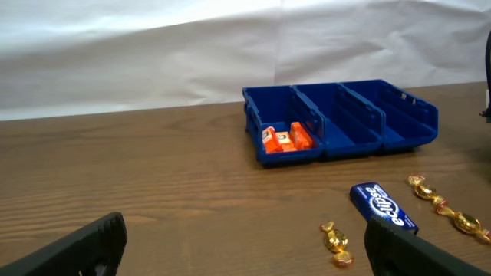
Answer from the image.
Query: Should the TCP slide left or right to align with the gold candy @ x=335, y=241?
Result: Right
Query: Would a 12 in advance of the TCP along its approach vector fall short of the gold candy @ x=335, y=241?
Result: No
